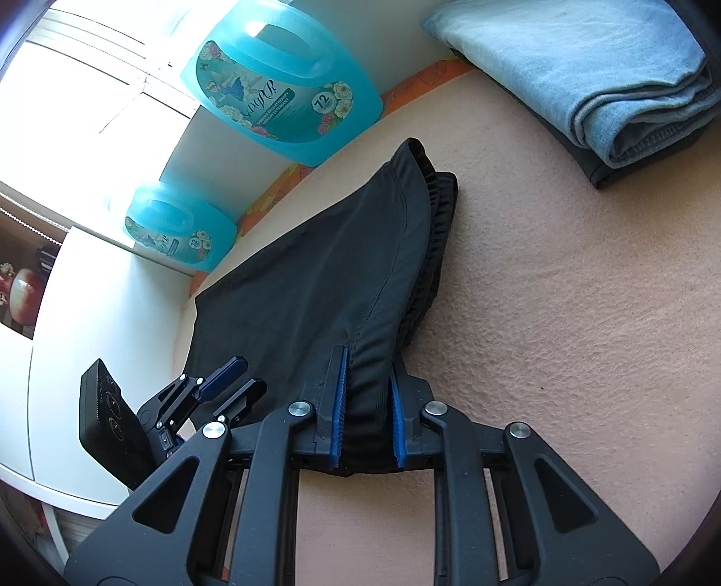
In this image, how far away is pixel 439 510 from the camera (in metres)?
0.047

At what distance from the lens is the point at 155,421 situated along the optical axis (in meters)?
0.165

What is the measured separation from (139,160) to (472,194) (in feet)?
3.201

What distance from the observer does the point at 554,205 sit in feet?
0.431

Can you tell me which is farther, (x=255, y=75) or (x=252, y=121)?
(x=252, y=121)

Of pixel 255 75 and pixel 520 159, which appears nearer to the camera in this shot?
pixel 520 159

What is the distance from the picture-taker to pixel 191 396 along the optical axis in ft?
0.678

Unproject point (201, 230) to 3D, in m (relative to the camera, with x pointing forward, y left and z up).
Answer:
(0.428, 0.283, 0.097)

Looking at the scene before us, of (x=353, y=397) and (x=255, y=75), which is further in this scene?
(x=255, y=75)

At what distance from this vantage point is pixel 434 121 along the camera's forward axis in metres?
0.223

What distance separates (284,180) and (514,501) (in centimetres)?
45.1

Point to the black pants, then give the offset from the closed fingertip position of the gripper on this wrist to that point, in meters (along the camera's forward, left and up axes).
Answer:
(342, 270), offset (0.075, 0.015, 0.048)

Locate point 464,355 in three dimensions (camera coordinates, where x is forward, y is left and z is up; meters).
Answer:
(0.141, -0.056, -0.038)

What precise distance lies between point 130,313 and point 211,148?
44.1 centimetres

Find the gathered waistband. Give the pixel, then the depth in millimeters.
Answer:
(439, 211), 161 millimeters

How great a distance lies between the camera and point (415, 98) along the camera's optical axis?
0.849 ft

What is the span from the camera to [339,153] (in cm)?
30.9

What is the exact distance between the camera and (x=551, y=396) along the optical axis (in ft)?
0.337

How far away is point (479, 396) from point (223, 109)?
14.29 inches
